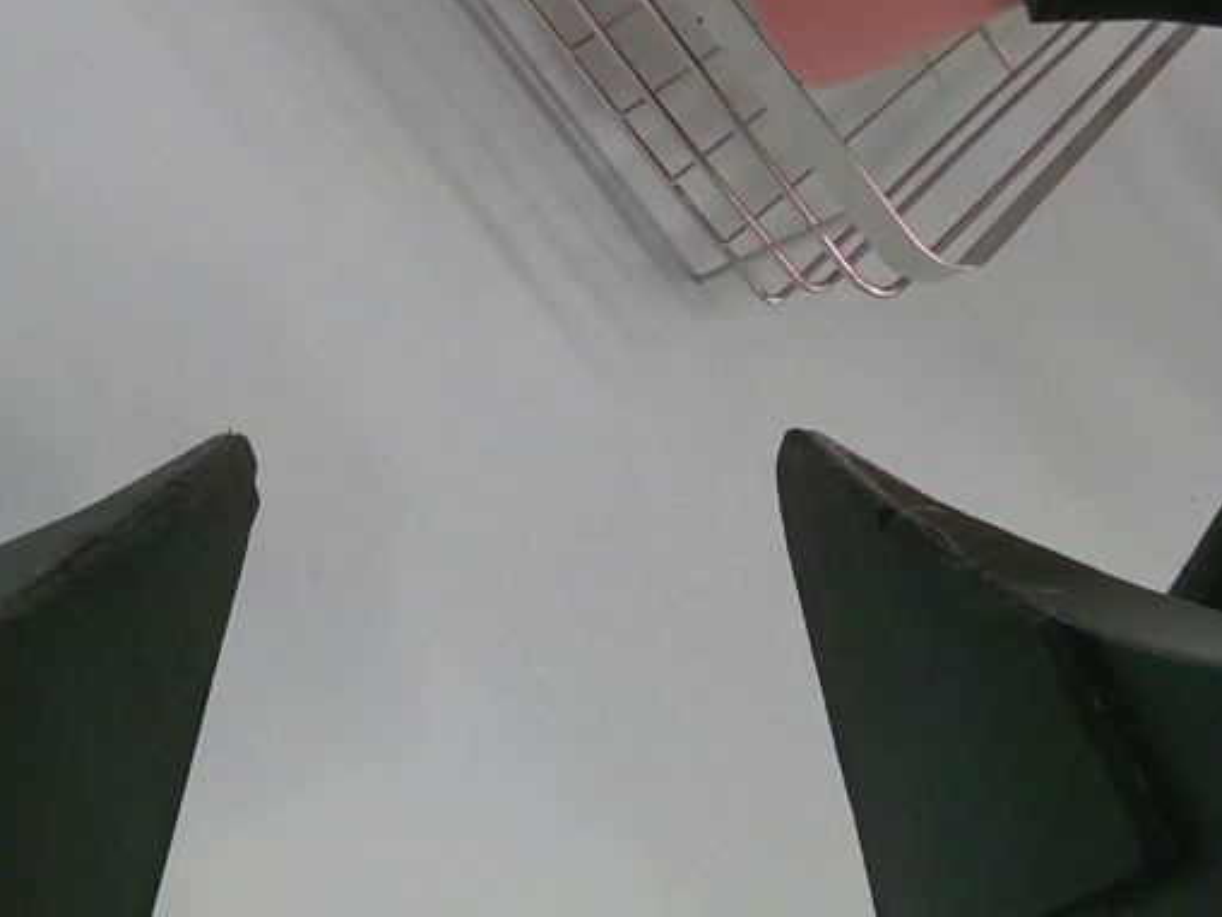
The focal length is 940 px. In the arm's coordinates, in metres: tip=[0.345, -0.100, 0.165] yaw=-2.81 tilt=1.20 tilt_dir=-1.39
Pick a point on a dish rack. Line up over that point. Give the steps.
Dish rack: at (845, 184)
Where the gripper would land: (343, 540)
Error right in the image: about 0.115 m
Error up in the image: about 0.091 m
Image right, in the arm's axes = (cos(yaw), sin(yaw)) = (cos(-2.81), sin(-2.81)) = (-0.946, -0.326)
Image up, in the arm's axes = (-sin(yaw), cos(yaw)) = (0.326, -0.946)
Move = error right * image right + error up * image up = 0.115 * (-0.946, -0.326) + 0.091 * (0.326, -0.946) = (-0.079, -0.124) m
New position = tip + move = (0.345, -0.100) + (-0.079, -0.124) = (0.266, -0.224) m
Length of the move = sqrt((-0.079)^2 + (-0.124)^2) = 0.147 m
Lined up to begin with (within 0.02 m)? 0.147 >= 0.02, so no
